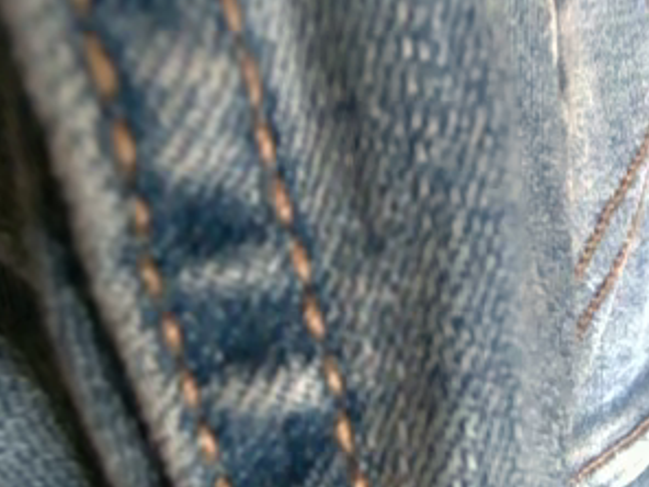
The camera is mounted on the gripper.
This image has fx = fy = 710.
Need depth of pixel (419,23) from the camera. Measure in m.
0.066 m
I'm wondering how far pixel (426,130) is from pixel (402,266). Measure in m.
0.013 m
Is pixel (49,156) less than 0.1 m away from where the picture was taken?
yes
